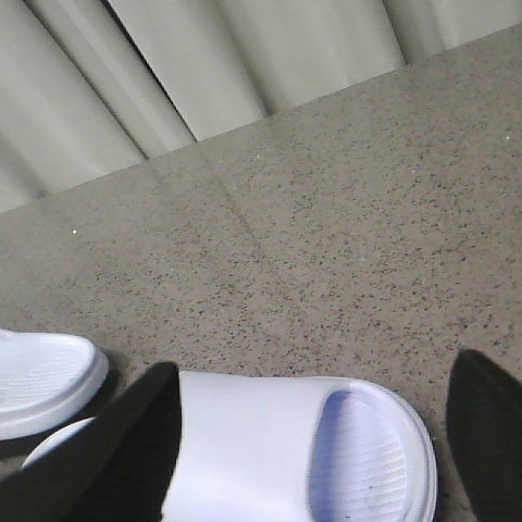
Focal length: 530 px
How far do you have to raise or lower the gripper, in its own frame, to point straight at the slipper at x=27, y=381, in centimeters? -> down by 13.9
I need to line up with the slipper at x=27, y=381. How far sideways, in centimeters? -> left by 19.2
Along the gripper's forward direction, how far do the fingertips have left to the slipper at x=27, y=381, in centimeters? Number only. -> 21.1
